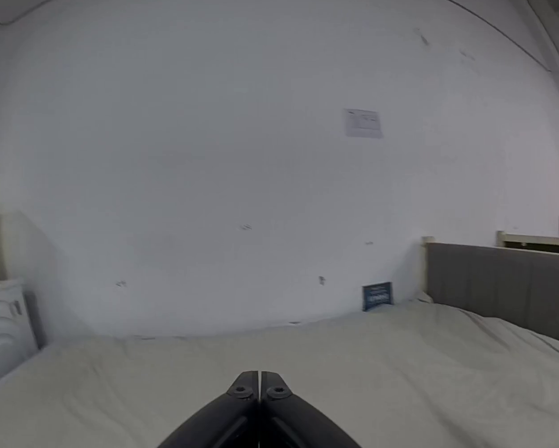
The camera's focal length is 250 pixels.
**Question:** For my depth test, please say which of the spot at (229, 359) and the spot at (354, 221) is the farther object.
**Answer:** The spot at (354, 221) is deeper.

**Question:** For my depth test, please say which of the spot at (366, 149) and the spot at (150, 321) is the farther object.
**Answer:** The spot at (366, 149) is deeper.

**Question:** For my depth test, please say which of the spot at (322, 89) and the spot at (327, 351) is the farther object.
**Answer:** The spot at (322, 89) is deeper.

**Question:** What distance separates the spot at (200, 46) from the camera?
**Answer:** 1.137 m.

